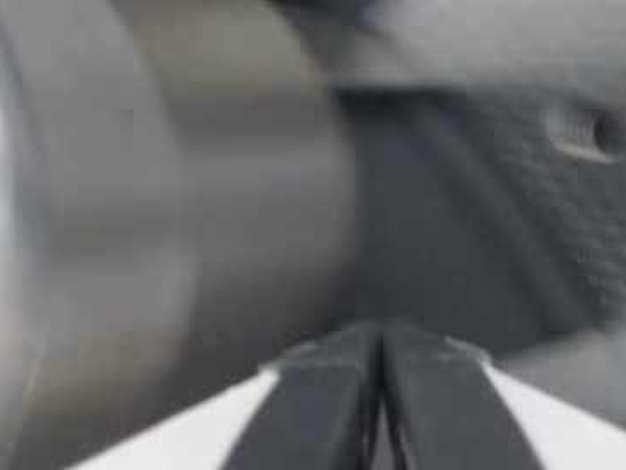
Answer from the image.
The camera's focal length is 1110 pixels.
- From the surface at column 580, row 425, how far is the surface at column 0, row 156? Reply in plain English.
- Just about 10.2 cm.
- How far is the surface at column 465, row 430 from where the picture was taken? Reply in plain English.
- Roughly 8.0 cm from the viewpoint.
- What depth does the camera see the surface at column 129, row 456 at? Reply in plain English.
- It's about 7.6 cm away.
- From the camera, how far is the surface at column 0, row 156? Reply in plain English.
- I'd estimate 15.7 cm.
